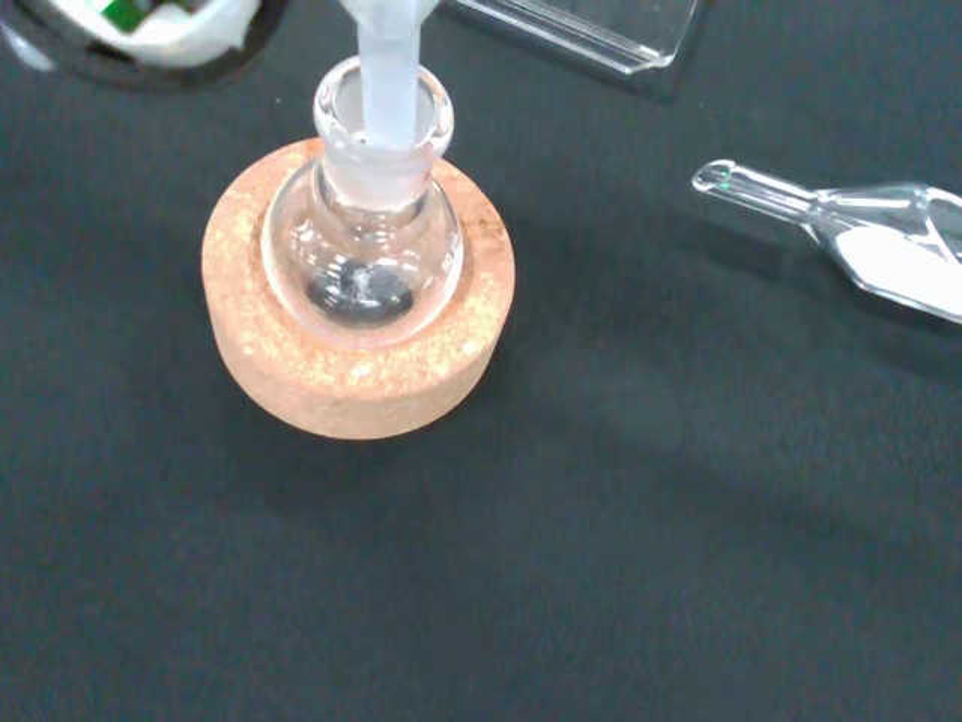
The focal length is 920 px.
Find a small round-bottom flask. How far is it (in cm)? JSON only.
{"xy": [363, 248], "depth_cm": 21.5}
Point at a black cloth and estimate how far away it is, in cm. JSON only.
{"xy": [686, 507], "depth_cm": 25.1}
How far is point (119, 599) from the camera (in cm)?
21.5
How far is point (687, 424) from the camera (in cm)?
26.2
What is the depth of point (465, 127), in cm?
29.5
